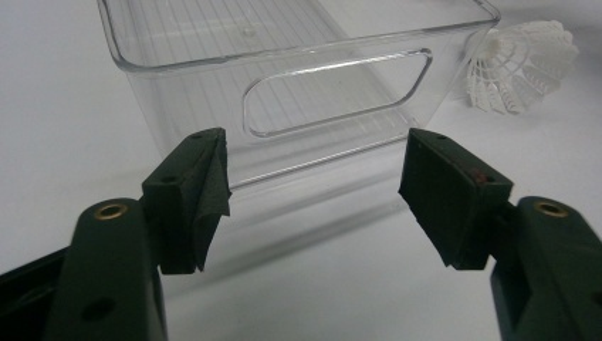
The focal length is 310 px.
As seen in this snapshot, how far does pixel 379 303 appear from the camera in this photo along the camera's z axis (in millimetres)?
138

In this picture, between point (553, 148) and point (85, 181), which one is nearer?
point (85, 181)

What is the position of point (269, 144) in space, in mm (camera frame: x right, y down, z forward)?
(-19, -16, 180)

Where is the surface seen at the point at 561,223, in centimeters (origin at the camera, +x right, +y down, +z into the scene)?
(5.7, 1.2, 6.7)

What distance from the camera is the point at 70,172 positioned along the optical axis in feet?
0.506

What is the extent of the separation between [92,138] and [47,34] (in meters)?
0.107

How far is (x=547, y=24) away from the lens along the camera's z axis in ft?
0.652

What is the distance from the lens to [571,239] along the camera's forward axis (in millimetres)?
63

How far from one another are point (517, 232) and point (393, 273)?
0.084 m

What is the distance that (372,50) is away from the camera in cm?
11.7

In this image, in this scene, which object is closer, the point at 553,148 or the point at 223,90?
the point at 223,90

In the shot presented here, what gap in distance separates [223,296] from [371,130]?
0.424 feet

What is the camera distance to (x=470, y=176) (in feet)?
0.257

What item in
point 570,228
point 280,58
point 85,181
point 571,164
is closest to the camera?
point 570,228

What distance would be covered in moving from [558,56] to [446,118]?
8.0 cm

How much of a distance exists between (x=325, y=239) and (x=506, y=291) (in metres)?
0.090

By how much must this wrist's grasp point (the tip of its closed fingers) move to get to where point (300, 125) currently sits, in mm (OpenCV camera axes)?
(-5, -22, 77)

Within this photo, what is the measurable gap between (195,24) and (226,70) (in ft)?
0.570

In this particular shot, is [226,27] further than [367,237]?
Yes

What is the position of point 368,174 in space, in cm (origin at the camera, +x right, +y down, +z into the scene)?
(3.9, 0.2, 17.9)

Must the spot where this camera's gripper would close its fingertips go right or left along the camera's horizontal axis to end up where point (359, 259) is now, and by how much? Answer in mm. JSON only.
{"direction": "right", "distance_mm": 24}

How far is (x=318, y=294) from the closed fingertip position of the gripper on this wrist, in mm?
67

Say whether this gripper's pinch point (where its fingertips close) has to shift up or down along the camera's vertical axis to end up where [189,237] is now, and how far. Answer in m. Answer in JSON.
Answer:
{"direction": "down", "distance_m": 0.021}

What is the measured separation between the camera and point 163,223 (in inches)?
2.93

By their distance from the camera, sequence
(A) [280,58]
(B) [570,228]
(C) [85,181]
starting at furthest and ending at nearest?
1. (C) [85,181]
2. (A) [280,58]
3. (B) [570,228]

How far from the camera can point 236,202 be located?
157 mm

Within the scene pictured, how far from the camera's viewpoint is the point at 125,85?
0.193 m
